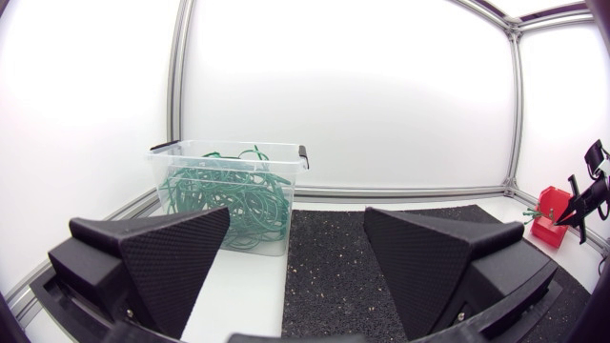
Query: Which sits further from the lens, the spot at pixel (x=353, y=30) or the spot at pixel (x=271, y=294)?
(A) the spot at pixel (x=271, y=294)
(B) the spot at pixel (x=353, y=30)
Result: B
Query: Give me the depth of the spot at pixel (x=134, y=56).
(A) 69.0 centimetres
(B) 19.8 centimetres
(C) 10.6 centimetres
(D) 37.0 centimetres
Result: D
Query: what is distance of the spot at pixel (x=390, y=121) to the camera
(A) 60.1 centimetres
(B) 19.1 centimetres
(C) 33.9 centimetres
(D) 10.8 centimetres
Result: A
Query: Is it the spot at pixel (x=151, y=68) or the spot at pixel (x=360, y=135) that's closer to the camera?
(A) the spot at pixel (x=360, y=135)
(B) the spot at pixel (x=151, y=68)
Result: B
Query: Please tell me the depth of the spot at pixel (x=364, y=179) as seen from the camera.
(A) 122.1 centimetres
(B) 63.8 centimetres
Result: B
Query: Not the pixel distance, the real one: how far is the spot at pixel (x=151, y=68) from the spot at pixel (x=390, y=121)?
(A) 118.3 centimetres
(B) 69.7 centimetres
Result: B
